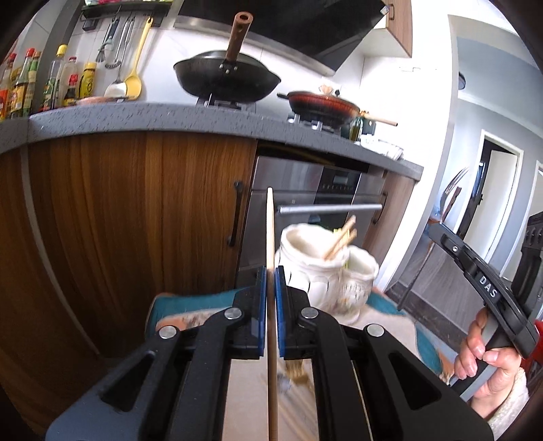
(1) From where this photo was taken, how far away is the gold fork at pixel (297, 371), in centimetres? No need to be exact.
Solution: approx. 22 cm
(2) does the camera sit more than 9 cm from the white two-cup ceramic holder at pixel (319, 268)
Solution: yes
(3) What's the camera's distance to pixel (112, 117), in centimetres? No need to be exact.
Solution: approx. 21 cm
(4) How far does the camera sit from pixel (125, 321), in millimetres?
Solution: approx. 403 mm
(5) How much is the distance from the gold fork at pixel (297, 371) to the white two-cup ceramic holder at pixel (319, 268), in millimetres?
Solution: approx. 152 mm
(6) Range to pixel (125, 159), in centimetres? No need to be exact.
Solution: approx. 28 cm
